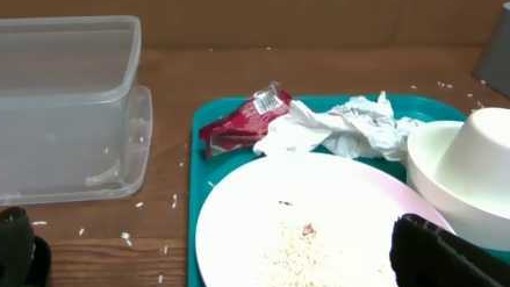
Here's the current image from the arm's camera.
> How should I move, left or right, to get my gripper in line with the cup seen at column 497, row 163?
right
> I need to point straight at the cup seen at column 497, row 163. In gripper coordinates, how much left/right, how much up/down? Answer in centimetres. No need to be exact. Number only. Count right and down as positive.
(+20, +9)
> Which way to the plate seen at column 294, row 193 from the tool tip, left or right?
right
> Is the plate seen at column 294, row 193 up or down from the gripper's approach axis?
down
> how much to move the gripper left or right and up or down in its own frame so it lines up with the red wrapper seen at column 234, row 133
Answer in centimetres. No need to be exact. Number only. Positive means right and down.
(+2, +12)
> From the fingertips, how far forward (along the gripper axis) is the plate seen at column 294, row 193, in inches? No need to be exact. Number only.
7
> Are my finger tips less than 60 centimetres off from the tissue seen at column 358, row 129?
Yes
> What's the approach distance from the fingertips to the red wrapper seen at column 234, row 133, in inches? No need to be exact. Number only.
10
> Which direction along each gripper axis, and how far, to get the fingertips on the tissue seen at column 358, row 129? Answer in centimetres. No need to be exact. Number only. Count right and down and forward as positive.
(+13, +11, +23)
